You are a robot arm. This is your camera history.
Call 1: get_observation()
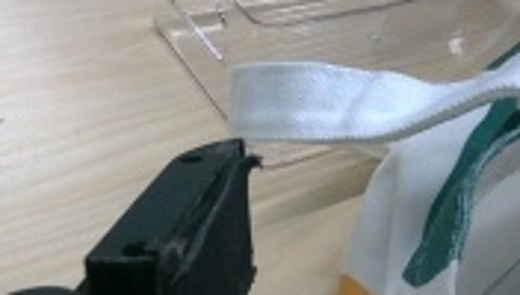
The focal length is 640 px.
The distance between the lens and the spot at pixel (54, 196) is 30.4 cm.
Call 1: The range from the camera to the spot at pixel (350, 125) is 13.4 cm.
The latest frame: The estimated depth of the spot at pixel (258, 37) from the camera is 28.6 cm.
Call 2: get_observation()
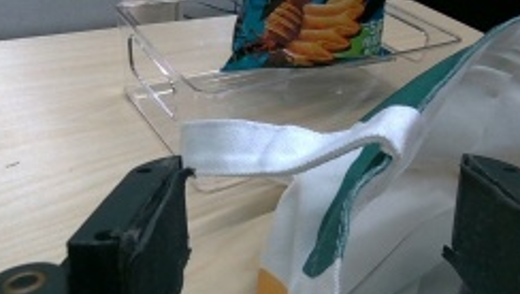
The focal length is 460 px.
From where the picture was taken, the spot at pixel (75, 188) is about 31.3 cm away.
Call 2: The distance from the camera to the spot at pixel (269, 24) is 39.9 cm.
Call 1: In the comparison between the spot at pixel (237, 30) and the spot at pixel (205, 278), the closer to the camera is the spot at pixel (205, 278).
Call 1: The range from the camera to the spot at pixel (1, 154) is 32.3 cm.
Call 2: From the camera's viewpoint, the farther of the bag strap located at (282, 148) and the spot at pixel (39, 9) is the spot at pixel (39, 9).
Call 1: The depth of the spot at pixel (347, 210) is 30.3 cm.
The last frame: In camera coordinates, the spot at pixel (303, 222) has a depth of 18.5 cm.
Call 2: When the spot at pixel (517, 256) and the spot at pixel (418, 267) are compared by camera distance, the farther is the spot at pixel (418, 267).
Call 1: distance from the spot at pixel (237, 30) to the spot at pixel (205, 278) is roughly 22.8 cm
